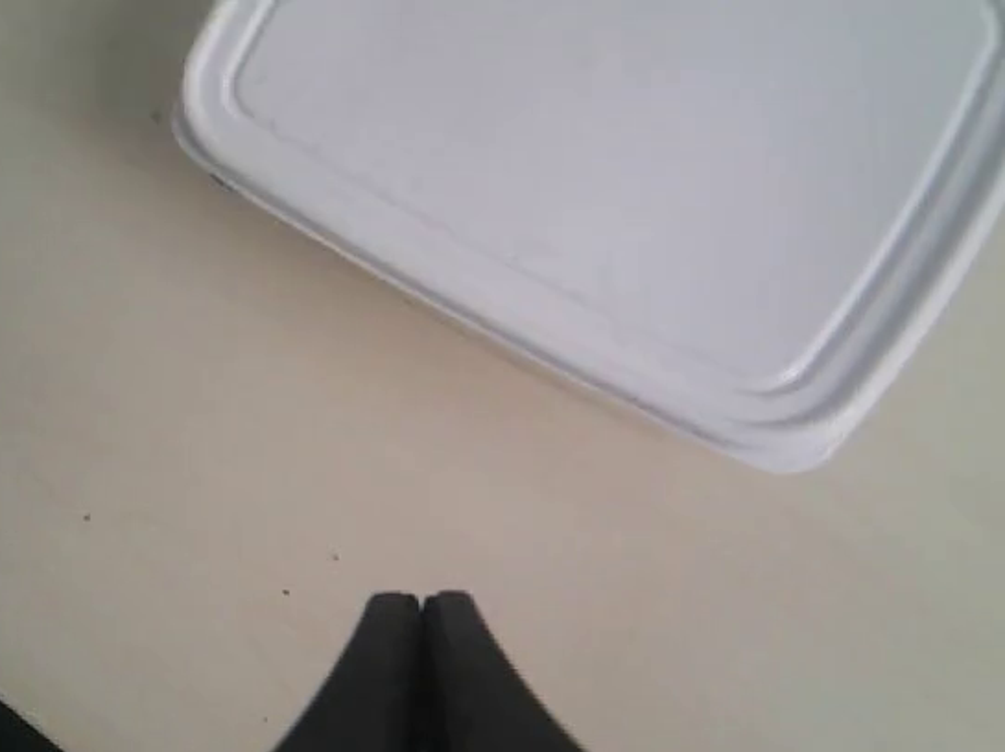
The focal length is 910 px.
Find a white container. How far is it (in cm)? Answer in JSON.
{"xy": [716, 207], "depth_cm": 20.5}
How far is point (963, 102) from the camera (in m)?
0.198
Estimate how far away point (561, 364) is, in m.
0.210
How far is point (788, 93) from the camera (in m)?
0.205
